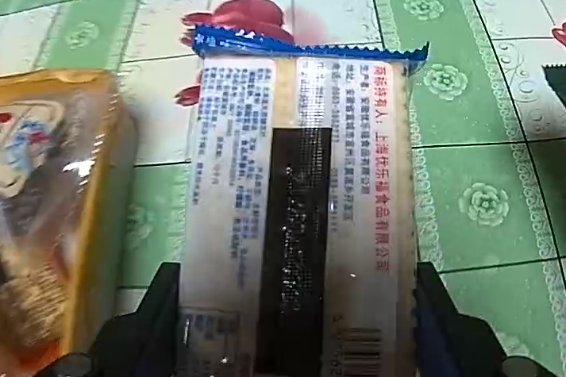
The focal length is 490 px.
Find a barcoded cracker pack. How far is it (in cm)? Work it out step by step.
Position in the image: (297, 264)
Edges: (185, 245), (414, 267)
Apparent span = √((414 - 185)² + (267 - 245)²) = 230 px
Actual span ≈ 5.2 cm
Depth = focal length × actual span / apparent span = 490 × 5.2 / 230 = 11.1 cm
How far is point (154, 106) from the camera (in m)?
0.23
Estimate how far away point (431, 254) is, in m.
0.18
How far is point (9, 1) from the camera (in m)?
0.30
